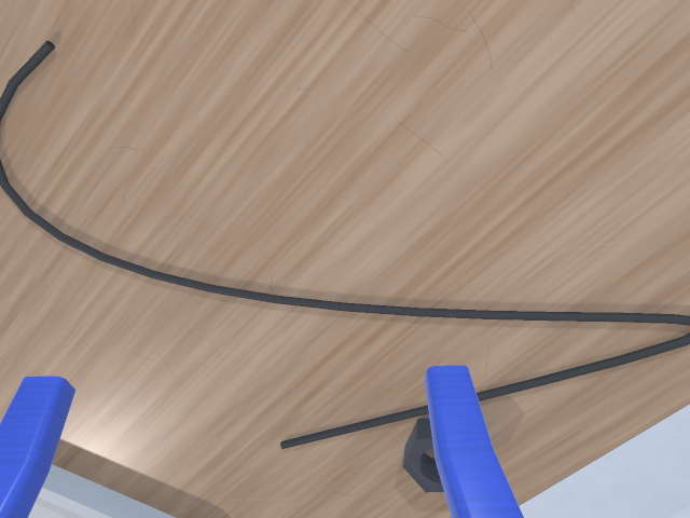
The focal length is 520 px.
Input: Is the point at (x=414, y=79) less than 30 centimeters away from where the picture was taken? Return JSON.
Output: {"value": true}
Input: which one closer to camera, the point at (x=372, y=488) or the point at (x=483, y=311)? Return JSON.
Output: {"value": "point at (x=483, y=311)"}
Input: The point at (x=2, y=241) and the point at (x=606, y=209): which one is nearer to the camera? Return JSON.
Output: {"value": "point at (x=606, y=209)"}
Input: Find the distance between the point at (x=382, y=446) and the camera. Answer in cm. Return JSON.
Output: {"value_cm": 22.3}
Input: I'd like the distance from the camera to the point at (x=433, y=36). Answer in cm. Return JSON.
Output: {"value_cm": 16.8}
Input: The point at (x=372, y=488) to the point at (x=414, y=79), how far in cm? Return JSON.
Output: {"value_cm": 17.3}
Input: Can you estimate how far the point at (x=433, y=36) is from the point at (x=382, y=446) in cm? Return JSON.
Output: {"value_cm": 16.3}
